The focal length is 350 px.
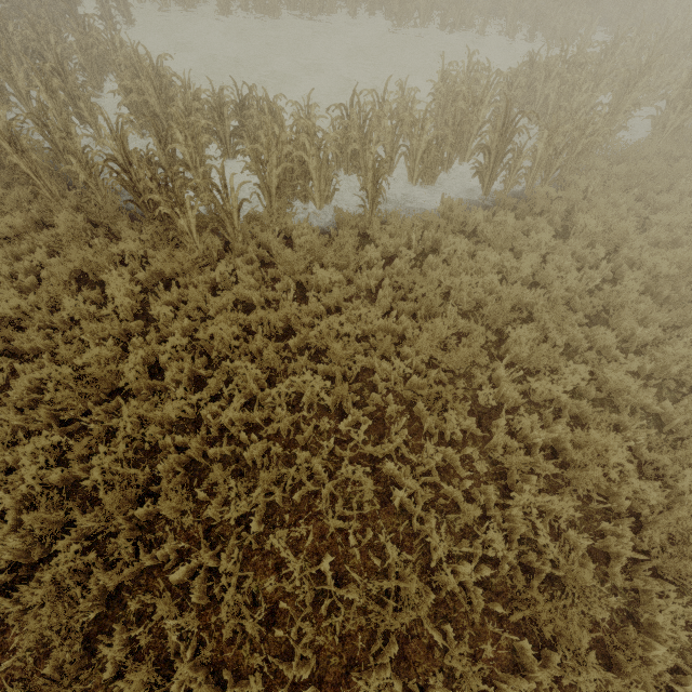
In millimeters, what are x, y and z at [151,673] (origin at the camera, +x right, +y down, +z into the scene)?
(-1996, 3364, 3559)

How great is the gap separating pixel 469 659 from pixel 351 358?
3.75 m

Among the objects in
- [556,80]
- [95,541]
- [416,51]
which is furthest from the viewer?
[416,51]

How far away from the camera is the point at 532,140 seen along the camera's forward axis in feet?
33.7

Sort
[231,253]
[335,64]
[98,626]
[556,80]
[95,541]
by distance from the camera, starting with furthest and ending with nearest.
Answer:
[335,64] > [556,80] > [231,253] > [95,541] > [98,626]

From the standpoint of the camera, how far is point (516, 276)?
657cm

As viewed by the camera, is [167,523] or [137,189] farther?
[137,189]

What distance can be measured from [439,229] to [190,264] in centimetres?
487

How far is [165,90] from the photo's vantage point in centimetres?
831

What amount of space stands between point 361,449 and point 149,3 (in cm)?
2323

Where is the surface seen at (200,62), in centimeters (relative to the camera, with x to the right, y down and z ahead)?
(-558, -1089, 1328)

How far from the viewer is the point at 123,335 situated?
18.8 ft

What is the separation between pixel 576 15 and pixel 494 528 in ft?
61.7

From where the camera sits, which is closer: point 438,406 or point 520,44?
point 438,406

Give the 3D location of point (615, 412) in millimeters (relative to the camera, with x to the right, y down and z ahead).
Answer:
(4224, 1041, 5418)

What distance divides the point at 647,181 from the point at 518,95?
4.04m

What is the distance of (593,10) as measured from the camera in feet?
47.2

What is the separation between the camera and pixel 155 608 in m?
3.95

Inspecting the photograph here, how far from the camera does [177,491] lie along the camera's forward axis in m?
4.61

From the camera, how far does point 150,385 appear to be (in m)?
5.23

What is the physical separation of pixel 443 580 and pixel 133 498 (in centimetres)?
393

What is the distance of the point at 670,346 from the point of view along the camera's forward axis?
18.4 feet

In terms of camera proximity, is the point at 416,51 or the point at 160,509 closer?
the point at 160,509
